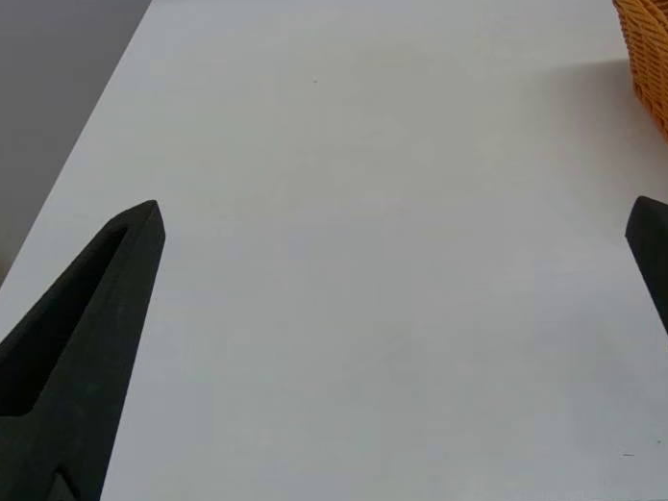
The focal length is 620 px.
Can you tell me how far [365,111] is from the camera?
487 millimetres

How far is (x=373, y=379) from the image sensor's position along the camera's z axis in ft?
1.07

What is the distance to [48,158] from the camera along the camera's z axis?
0.87 metres

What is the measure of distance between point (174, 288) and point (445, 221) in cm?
17.5

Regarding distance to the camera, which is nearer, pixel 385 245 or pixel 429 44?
pixel 385 245

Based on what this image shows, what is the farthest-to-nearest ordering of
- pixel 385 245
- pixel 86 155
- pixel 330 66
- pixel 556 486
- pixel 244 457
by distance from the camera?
pixel 330 66
pixel 86 155
pixel 385 245
pixel 244 457
pixel 556 486

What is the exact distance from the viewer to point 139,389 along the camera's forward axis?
33.8 centimetres

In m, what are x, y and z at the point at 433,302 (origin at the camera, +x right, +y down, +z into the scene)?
(0.058, 0.030, 0.355)

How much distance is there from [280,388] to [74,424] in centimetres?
25.3

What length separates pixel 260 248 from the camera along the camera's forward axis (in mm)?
399

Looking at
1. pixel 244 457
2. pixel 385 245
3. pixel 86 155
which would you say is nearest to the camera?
pixel 244 457

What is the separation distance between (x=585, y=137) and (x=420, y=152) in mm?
119

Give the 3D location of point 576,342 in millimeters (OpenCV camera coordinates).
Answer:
(130, 49, 326)

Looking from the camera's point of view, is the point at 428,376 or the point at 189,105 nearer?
the point at 428,376

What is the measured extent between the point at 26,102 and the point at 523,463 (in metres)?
0.77

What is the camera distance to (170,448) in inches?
12.32

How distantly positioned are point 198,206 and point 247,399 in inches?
6.27

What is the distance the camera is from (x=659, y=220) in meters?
0.11

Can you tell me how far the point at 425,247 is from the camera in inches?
15.09

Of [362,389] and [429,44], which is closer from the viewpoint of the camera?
[362,389]

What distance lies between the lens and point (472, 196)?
0.41m

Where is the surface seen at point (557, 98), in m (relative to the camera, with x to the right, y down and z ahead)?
(0.174, -0.118, 0.472)

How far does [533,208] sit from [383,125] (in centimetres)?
13.8
